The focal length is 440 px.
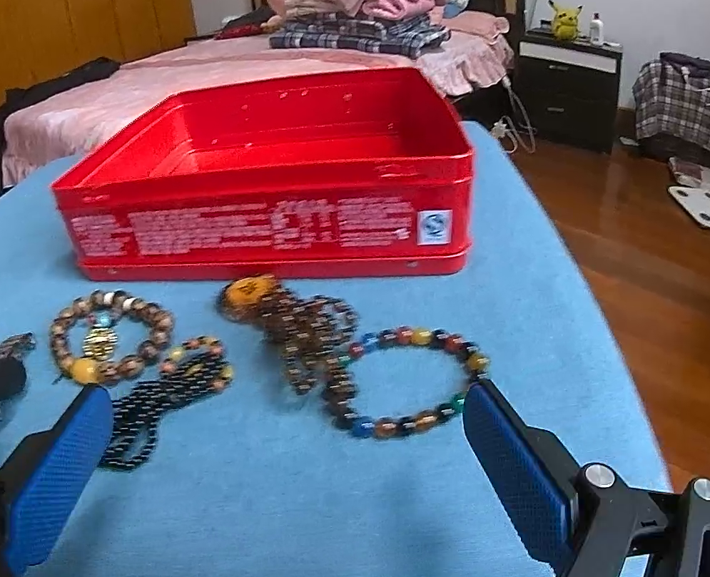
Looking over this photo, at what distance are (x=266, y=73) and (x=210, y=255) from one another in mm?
958

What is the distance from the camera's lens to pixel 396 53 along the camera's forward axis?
122.2 centimetres

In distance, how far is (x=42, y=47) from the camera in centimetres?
214.5

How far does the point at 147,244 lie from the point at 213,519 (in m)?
0.16

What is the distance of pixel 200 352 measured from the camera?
0.19 metres

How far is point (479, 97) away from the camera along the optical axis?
5.326 ft

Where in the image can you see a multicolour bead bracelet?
[406, 381]

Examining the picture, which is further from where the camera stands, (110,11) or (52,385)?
(110,11)

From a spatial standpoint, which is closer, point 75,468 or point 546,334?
point 75,468

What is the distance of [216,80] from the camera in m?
1.00

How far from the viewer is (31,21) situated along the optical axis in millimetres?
1982

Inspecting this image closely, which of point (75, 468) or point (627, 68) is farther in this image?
point (627, 68)

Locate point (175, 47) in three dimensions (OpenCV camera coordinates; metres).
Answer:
(-1.471, -2.054, 3.086)

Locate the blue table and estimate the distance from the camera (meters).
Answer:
(288, 523), 0.133 meters

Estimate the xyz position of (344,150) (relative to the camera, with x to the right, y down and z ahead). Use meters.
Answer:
(-0.008, -0.126, 0.388)

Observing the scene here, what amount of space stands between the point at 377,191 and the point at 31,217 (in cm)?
34.7

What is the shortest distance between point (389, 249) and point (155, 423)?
0.14 meters

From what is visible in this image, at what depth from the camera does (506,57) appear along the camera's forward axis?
5.804 ft

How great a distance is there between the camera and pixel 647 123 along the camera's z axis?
1.55 m
